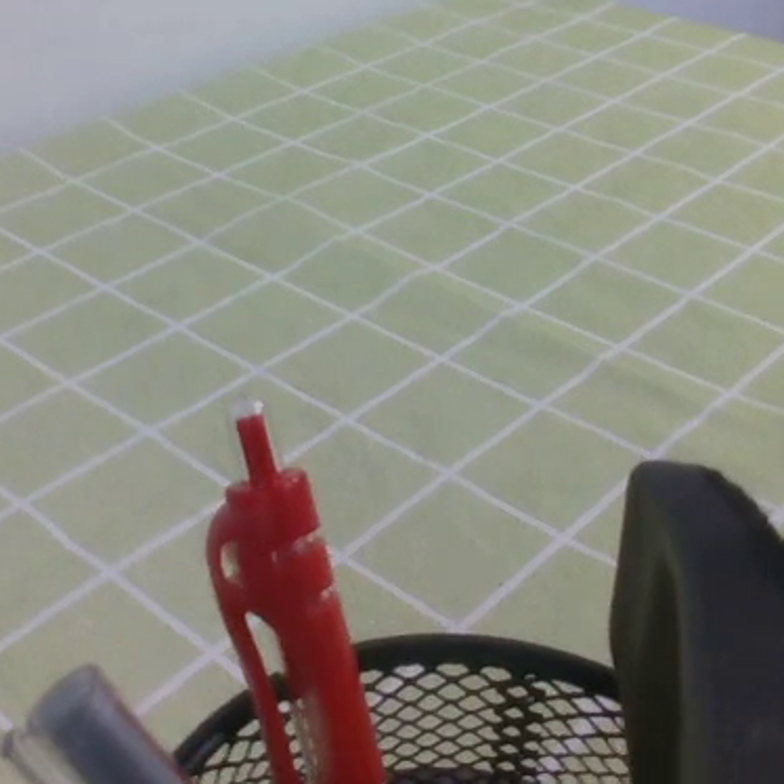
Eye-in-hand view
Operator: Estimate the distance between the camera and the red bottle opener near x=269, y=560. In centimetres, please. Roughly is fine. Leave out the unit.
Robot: 17
